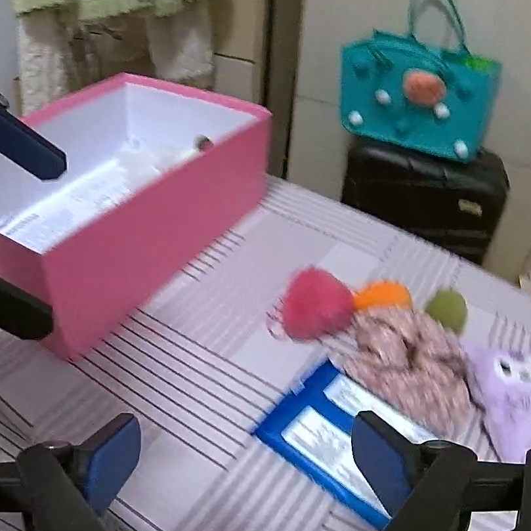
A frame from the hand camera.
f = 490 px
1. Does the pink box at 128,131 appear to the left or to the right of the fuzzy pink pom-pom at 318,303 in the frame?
left
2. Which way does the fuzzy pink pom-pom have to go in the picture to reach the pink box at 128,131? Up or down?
up
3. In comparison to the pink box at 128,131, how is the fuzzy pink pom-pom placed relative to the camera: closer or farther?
closer
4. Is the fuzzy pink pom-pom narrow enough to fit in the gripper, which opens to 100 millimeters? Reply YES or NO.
YES
